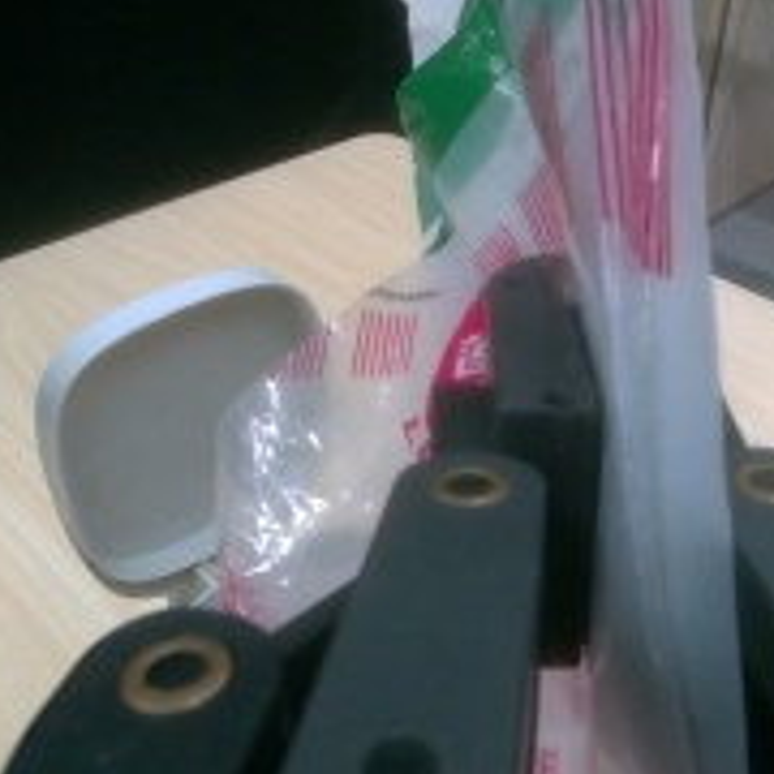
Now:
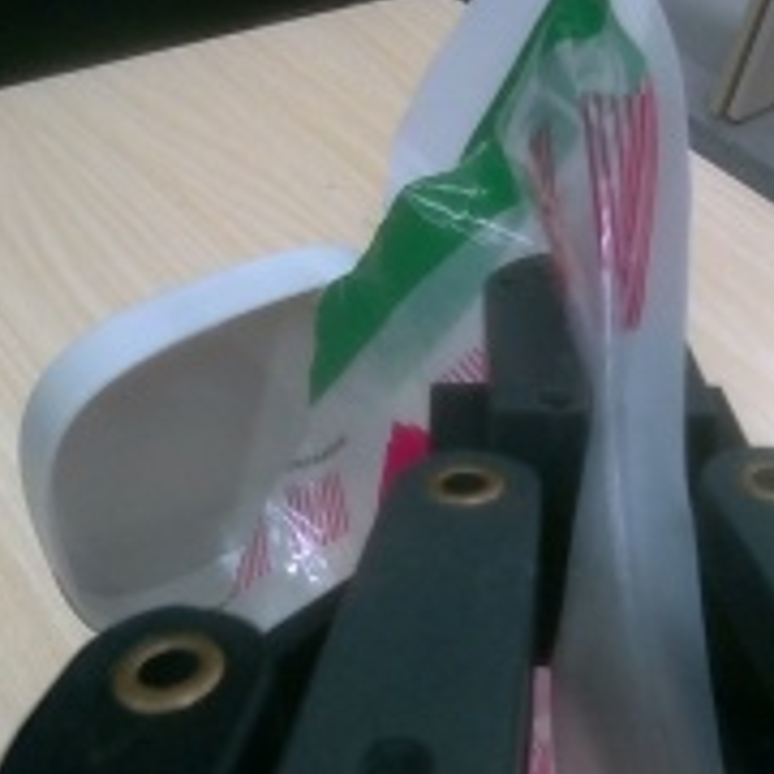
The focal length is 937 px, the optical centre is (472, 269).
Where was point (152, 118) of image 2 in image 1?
[137, 265]
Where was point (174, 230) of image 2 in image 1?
hidden
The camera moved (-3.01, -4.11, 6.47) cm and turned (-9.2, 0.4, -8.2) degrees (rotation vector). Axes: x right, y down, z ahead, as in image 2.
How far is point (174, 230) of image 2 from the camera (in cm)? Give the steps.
Match in image 1: hidden, so can't triangulate
Depth by eye ≈ 42.4 cm
